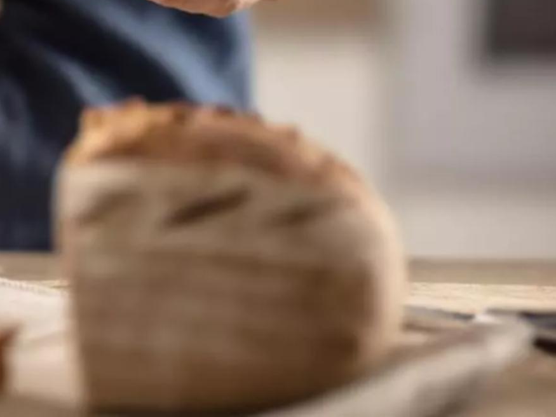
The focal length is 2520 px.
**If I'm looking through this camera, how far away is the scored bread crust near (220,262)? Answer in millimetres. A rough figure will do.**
around 992 mm

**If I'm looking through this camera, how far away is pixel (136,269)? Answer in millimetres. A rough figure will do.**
around 997 mm

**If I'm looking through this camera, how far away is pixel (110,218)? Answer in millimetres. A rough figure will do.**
around 1000 mm

